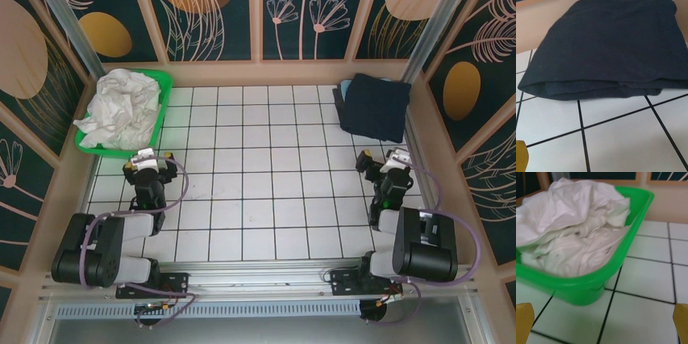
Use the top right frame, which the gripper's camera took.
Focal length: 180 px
Operator: whats the distance gripper tips -> the folded dark navy t-shirt at x=613, y=47
(A) 0.387 m
(B) 0.793 m
(C) 0.092 m
(D) 0.188 m
Robot: (D)
